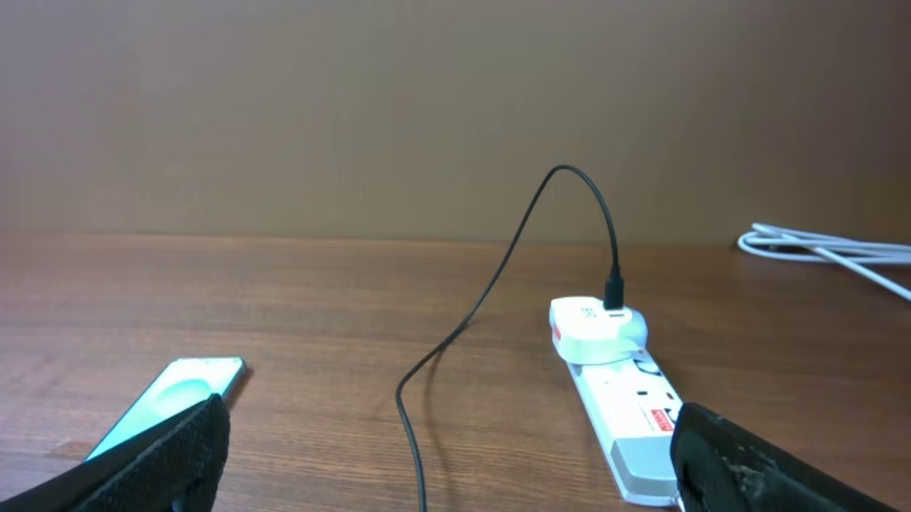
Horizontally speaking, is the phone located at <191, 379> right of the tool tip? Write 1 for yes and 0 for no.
0
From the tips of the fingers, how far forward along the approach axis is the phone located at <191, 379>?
0.228 metres
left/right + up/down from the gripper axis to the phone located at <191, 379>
left: 0.216 metres and down: 0.179 metres
